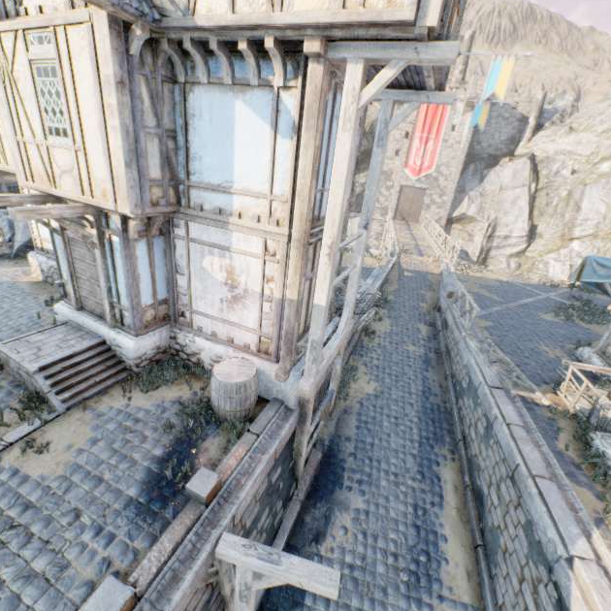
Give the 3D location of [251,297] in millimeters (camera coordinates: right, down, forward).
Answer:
(-1197, -187, 6890)

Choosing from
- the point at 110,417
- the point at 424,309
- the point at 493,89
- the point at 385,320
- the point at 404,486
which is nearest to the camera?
the point at 493,89

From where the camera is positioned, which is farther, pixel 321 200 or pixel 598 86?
pixel 598 86

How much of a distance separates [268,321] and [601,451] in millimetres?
7926

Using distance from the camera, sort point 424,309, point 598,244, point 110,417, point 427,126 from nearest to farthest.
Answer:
point 110,417 < point 424,309 < point 598,244 < point 427,126

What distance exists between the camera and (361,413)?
35.3ft

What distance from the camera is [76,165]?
20.0 ft

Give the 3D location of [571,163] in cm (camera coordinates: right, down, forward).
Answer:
(2684, -1435, 3129)

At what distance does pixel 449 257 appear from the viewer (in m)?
22.0

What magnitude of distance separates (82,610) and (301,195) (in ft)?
20.4

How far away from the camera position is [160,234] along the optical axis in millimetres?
7235

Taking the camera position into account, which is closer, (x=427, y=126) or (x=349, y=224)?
(x=427, y=126)

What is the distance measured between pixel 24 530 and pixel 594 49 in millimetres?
121709

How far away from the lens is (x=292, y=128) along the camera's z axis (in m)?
5.29

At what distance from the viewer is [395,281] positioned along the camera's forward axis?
735 inches

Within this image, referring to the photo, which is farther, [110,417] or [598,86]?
[598,86]

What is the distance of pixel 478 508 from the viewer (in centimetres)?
812

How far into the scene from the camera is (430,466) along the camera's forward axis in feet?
30.8

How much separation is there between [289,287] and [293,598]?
6.65 metres

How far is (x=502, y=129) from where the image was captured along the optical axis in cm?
3441

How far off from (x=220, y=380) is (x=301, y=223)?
137 inches

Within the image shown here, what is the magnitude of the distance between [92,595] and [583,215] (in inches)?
1514

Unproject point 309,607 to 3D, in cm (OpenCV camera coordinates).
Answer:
(9, 637, 659)
